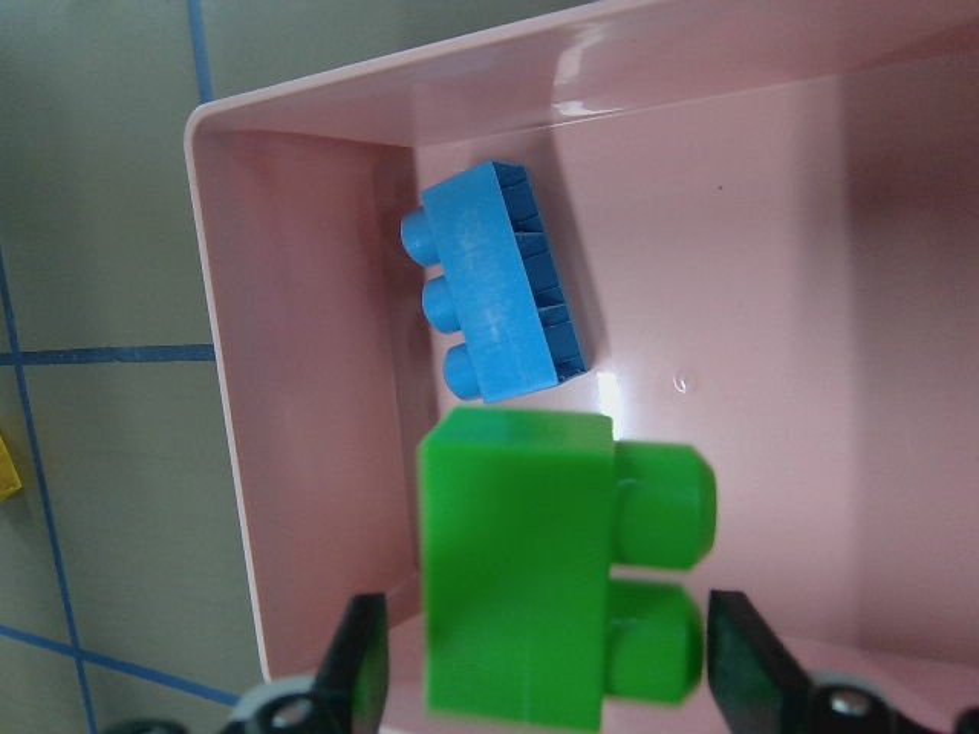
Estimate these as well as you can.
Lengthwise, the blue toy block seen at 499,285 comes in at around 9 centimetres.
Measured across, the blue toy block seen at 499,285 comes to 6 centimetres.
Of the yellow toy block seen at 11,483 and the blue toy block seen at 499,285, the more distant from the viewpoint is the yellow toy block.
